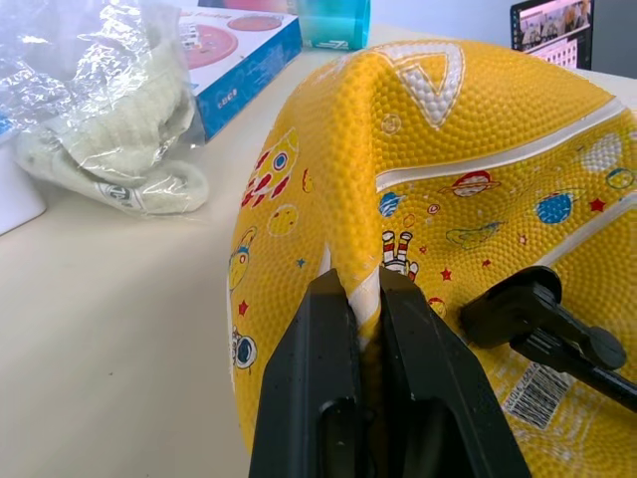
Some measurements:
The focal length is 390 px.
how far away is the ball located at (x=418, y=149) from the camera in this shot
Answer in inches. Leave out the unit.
4.2

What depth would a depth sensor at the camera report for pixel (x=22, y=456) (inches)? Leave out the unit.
6.7

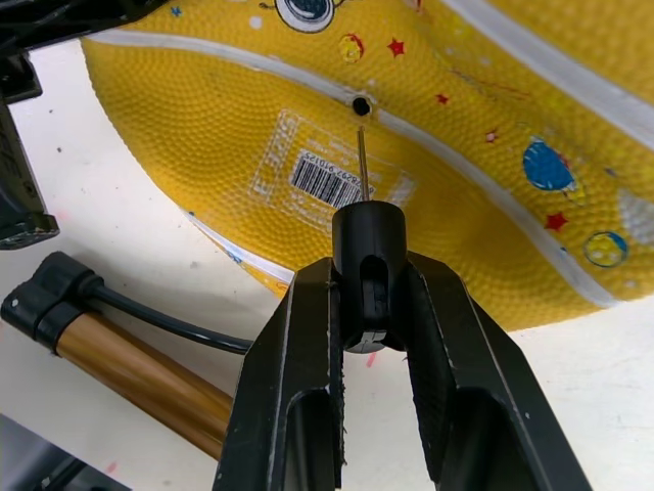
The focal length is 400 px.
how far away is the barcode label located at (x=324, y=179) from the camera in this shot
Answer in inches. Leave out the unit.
5.4

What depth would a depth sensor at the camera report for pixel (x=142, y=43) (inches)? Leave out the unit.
4.5

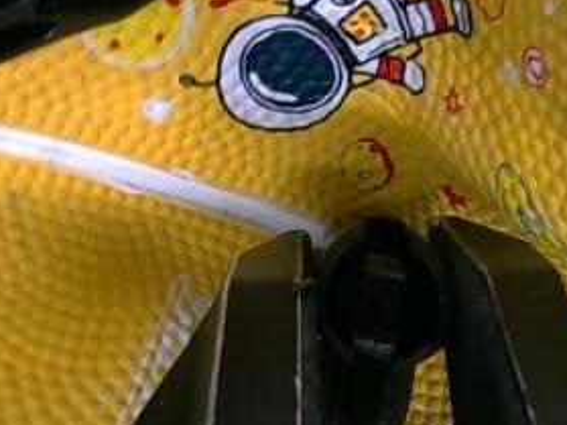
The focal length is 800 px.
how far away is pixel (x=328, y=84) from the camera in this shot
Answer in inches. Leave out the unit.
4.1

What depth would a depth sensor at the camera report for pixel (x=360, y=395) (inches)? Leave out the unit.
3.6

